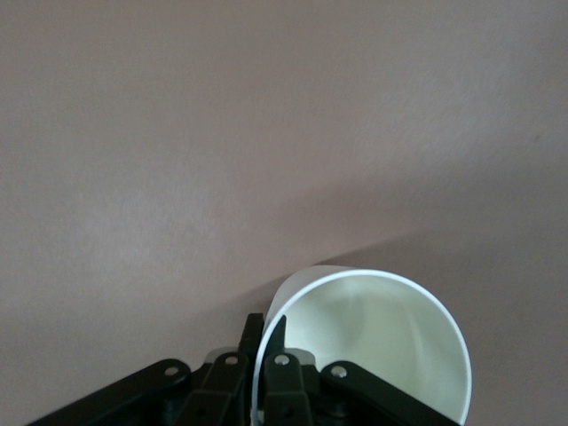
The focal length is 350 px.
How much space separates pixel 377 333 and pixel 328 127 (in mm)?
124

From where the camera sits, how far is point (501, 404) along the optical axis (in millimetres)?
209

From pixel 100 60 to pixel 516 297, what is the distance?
0.298 meters

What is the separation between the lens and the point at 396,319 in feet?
0.587

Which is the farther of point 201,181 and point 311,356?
point 201,181

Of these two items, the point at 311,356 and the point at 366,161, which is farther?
the point at 366,161

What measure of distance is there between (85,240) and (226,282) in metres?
0.094

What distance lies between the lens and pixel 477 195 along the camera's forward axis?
0.688 feet

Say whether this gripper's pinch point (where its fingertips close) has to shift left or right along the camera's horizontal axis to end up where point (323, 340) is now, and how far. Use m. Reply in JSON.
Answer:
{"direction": "right", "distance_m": 0.032}

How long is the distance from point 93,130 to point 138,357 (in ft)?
0.480

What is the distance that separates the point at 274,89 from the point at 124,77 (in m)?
0.095

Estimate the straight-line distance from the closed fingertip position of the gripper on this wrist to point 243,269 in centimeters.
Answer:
6.0

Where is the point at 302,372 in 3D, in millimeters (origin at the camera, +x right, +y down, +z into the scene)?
(5, 51, 112)

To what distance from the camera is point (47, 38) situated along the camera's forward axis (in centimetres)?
21.6

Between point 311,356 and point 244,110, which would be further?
point 244,110

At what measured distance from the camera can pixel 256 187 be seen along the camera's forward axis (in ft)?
0.700

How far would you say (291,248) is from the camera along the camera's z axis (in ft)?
0.698

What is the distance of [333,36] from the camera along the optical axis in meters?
0.212

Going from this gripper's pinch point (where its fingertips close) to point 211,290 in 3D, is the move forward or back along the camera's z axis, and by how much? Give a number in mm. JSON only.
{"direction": "forward", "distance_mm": 50}

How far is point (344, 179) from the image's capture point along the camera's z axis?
0.695 ft

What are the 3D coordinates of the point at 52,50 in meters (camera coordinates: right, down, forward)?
(-0.148, -0.106, 0.216)

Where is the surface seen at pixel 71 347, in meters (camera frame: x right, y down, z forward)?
(-0.137, 0.083, 0.217)

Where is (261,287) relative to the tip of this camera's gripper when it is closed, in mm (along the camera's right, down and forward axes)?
(-5, -19, 49)

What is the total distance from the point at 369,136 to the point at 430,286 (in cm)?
10.0

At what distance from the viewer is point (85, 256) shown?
0.216m
